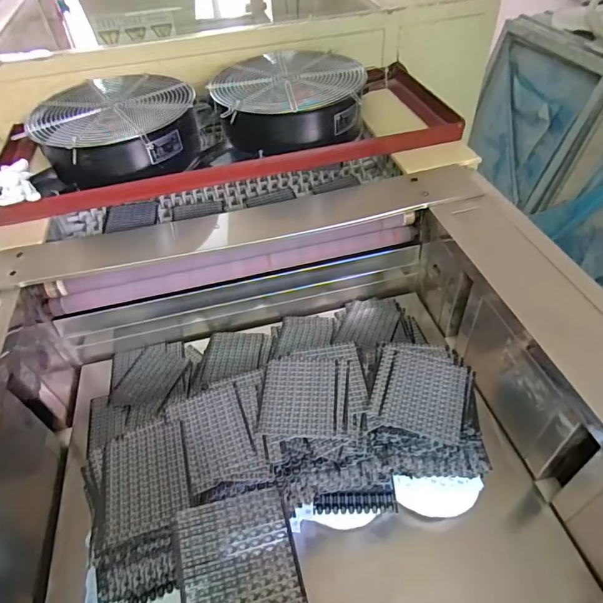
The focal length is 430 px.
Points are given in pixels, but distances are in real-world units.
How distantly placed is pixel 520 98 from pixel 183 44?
1639mm

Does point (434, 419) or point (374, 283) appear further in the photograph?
point (374, 283)

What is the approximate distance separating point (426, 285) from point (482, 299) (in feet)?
0.651

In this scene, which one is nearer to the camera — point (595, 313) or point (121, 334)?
point (595, 313)

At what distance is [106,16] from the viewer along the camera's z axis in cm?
227.5

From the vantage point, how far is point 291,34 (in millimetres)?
1035

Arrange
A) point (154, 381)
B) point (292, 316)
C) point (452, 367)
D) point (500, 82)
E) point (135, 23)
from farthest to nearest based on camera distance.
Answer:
point (135, 23)
point (500, 82)
point (292, 316)
point (154, 381)
point (452, 367)

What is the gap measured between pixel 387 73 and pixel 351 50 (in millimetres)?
117

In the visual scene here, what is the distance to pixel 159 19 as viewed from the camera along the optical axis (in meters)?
2.410

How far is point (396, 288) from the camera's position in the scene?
3.083ft

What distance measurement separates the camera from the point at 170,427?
571mm

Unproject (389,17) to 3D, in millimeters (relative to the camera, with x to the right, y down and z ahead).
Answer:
(207, -671, 1024)

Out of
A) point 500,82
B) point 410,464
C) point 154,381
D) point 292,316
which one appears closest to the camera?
point 410,464

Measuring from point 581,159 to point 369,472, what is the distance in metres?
1.673

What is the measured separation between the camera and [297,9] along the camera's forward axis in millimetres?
2246

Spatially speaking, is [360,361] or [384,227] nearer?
[360,361]

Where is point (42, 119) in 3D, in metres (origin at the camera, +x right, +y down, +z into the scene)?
(-0.482, -0.339, 0.807)

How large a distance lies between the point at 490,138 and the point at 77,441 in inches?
85.25

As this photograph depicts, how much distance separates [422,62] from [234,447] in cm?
104.3

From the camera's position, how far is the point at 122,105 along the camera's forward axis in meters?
0.847

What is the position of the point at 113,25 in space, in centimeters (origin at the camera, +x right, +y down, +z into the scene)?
(-100.2, -147.2, 231.4)

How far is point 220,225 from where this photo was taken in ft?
3.415

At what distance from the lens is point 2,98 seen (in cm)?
93.4
